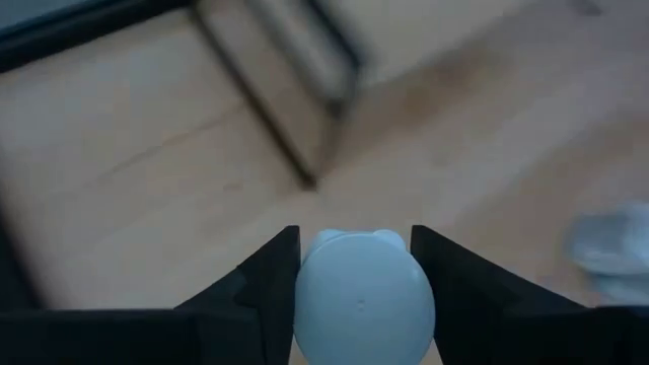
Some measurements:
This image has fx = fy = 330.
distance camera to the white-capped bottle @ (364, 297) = 0.081 m.
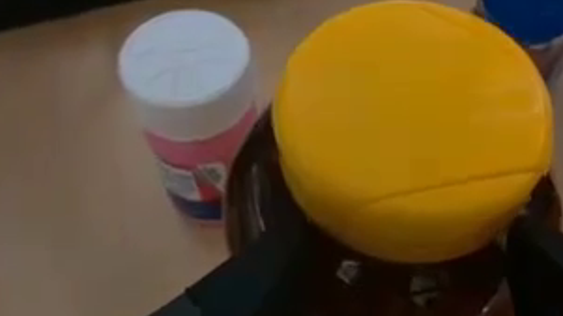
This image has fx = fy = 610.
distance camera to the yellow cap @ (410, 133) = 0.082 m.
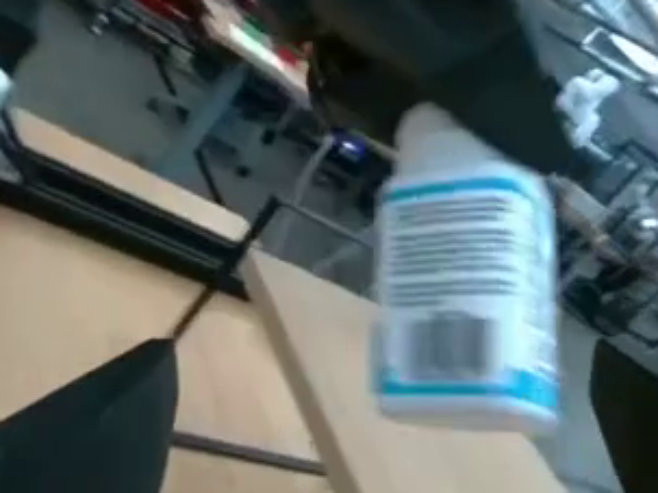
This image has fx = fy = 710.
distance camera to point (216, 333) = 0.592 m.
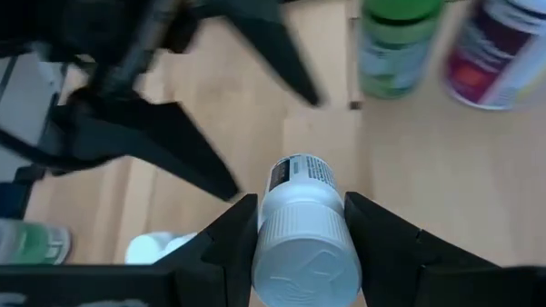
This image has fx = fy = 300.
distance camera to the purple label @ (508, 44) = 0.151 m.
